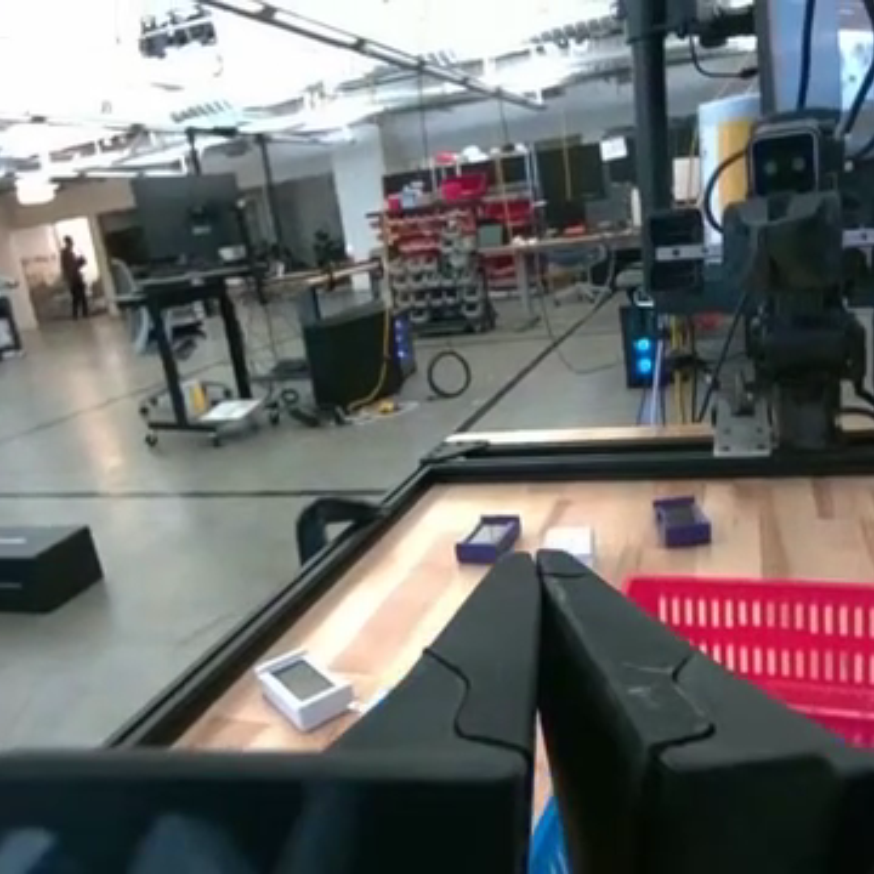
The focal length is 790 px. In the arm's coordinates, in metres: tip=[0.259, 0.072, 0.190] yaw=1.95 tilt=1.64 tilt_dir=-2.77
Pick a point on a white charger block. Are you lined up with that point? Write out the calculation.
White charger block: pixel (307, 693)
Going straight down, the gripper lands: below the picture
Offset right in the picture ~ -0.134 m
Offset up in the picture ~ 0.295 m
Picture right, in the arm's axes = (cos(yaw), sin(yaw)) = (cos(1.95), sin(1.95)) = (-0.370, 0.929)
Picture up, in the arm's axes = (-sin(yaw), cos(yaw)) = (-0.929, -0.370)
Move = offset right * picture right + offset up * picture up = -0.134 * (-0.370, 0.929) + 0.295 * (-0.929, -0.370) = (-0.224, -0.234) m
Goal = tip + move = (0.259, 0.072) + (-0.224, -0.234) = (0.035, -0.162) m
Distance to move = sqrt((-0.224)**2 + (-0.234)**2) = 0.324 m
Lined up (within 0.02 m)? 0.324 >= 0.02, so no
